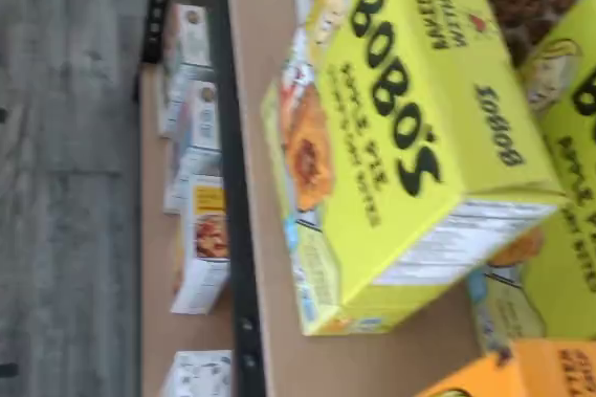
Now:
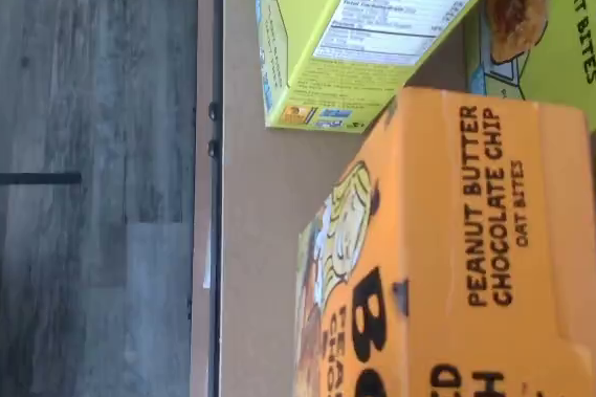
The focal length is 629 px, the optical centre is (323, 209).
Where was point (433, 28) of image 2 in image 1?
[473, 259]
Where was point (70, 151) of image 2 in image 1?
[7, 341]
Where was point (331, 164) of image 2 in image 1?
[365, 366]
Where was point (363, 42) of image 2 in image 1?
[417, 272]
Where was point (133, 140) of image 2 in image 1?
[74, 324]
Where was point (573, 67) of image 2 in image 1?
[574, 278]
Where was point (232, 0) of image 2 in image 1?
[261, 223]
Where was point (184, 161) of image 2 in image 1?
[129, 341]
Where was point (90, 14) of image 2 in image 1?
[30, 200]
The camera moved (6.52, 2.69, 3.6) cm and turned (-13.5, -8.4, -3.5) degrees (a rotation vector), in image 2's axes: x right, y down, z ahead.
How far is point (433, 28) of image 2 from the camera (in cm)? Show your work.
Same point in image 1: (473, 259)
Lens distortion: small
Corrected for the turn = (473, 259) rotated by (13.5, 8.4, 3.5) degrees = (578, 121)
Shift in x = 578 - 433 = 145 px
Pixels from centre = 578 - 323 = 255 px
Depth = (focal length * move right - pixels from centre * move ahead) / shift = (629 * 6.52 - 255 * 3.6) / 145 = (4101.08 - 918) / 145 = 3183.08 / 145 = 22.0 cm
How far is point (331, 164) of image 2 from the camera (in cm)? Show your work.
Same point in image 1: (365, 366)
Lens distortion: small
Corrected for the turn = (365, 366) rotated by (13.5, 8.4, 3.5) degrees = (452, 221)
Shift in x = 452 - 331 = 121 px
Pixels from centre = 452 - 323 = 129 px
Depth = (focal length * move right - pixels from centre * move ahead) / shift = (629 * 6.52 - 129 * 3.6) / 121 = (4101.08 - 464.4) / 121 = 3636.68 / 121 = 30.1 cm
